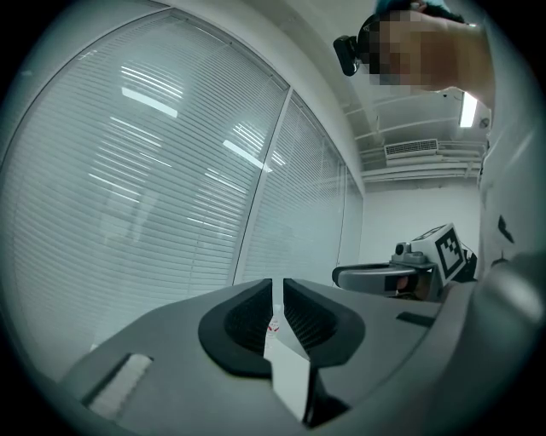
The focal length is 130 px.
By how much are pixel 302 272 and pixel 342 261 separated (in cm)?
80.6

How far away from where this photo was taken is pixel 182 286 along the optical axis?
365 millimetres

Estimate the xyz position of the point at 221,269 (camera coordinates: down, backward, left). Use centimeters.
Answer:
(20.9, -47.0, 20.8)

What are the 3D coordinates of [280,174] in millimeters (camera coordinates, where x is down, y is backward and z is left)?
(-239, -689, -35)

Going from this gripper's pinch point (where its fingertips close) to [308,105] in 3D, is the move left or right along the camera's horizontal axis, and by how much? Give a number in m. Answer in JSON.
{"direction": "right", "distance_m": 0.295}

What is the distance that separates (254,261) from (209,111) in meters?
0.676

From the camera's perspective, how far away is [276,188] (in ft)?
2.199

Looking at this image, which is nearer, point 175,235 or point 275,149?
point 175,235

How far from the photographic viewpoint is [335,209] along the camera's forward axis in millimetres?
1189

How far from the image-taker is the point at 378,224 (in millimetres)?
1890

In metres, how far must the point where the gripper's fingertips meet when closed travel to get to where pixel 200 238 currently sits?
0.412

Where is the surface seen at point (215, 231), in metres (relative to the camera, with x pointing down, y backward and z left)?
(0.053, -0.459, 0.220)

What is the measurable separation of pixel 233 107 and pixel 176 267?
701 mm

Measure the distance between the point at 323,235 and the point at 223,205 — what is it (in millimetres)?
828

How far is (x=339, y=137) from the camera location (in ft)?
4.411

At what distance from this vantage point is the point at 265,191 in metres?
0.618

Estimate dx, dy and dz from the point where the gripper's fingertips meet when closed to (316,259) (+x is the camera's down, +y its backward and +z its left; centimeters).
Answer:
(27.1, -82.4, -32.2)

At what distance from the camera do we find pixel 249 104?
0.528 m

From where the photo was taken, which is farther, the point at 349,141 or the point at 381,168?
the point at 381,168

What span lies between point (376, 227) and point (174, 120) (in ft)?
8.870

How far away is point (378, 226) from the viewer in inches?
74.01

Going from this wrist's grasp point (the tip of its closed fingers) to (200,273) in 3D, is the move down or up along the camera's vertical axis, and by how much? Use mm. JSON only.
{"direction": "down", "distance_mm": 156}

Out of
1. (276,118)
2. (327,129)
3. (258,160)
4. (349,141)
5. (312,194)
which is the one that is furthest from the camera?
(349,141)

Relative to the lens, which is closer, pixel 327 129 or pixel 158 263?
pixel 158 263

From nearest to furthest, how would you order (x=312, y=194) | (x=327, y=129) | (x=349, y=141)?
(x=312, y=194) → (x=327, y=129) → (x=349, y=141)

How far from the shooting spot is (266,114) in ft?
1.984

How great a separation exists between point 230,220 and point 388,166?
2678mm
